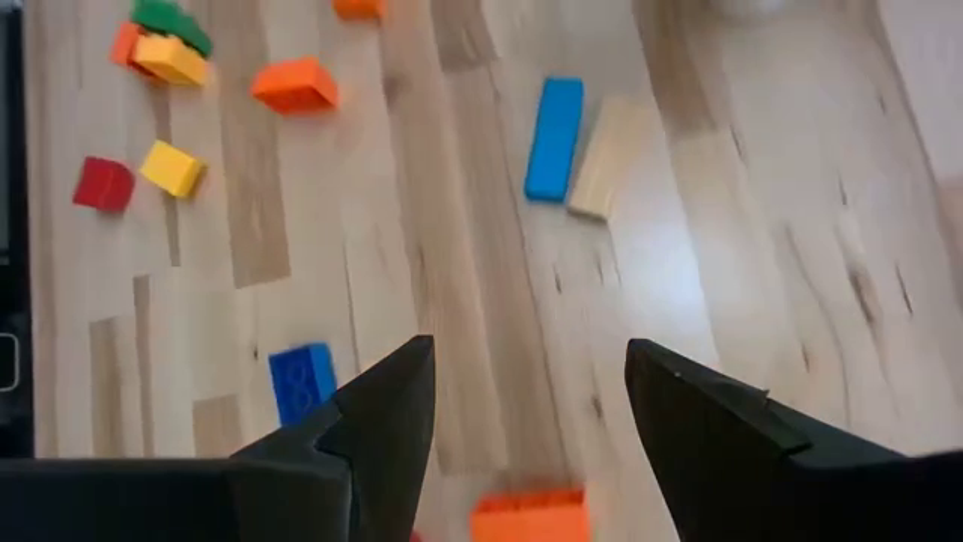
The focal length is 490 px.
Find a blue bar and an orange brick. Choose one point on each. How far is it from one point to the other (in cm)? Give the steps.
Blue bar: pixel (555, 139), depth ≈ 30.3 cm
Orange brick: pixel (525, 517), depth ≈ 25.9 cm
Offset across the image ≈ 21.5 cm
Depth offset = 30.3 − 25.9 = 4.4 cm
Total distance = √(offset across the image² + depth offset²) = √(21.5² + 4.4²) = 21.9 cm
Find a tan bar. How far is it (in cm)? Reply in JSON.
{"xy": [604, 158], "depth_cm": 30.7}
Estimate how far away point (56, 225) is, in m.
0.40
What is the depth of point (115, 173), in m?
0.37
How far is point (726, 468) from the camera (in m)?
0.07
